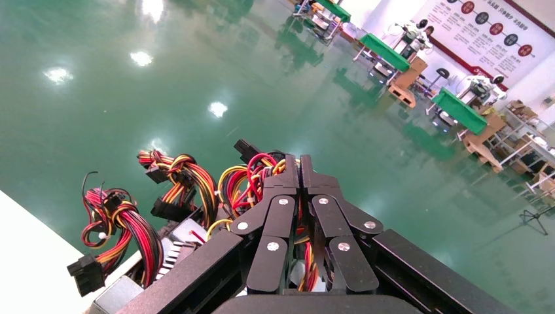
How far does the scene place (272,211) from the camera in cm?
10.8

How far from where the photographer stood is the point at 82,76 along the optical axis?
1.731m

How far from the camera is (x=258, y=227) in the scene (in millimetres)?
99

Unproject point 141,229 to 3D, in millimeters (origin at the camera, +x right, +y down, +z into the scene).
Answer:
(-127, 64, 263)

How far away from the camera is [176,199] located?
0.340 meters

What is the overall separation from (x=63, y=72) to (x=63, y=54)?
188 mm

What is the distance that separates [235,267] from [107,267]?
0.720 ft

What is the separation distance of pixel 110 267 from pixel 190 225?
3.32 inches

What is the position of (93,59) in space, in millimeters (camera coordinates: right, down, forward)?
(-1233, -666, 1873)

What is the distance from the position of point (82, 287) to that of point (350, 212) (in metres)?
0.251

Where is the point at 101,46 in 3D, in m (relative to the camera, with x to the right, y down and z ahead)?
(-1.263, -0.813, 2.011)

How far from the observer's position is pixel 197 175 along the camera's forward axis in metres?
0.346

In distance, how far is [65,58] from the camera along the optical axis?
175.8 centimetres

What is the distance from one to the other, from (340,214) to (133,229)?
0.228 meters

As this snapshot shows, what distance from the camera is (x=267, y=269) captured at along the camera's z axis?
0.261 ft

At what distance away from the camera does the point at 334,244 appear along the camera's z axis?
0.089 m

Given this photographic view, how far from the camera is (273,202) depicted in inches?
4.52

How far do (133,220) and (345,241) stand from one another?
0.240m
